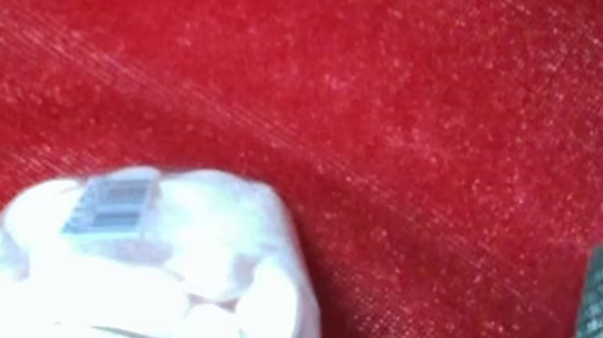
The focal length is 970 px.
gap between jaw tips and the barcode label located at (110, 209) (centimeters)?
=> Approximately 2.0 centimeters.
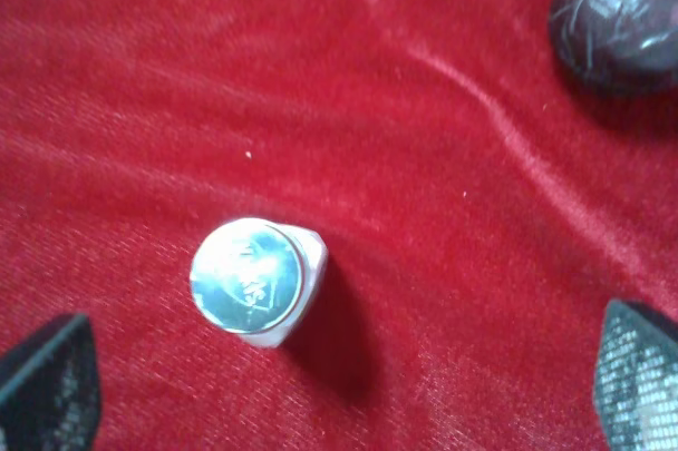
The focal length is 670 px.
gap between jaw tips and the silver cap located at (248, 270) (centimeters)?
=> Approximately 7.0 centimeters.
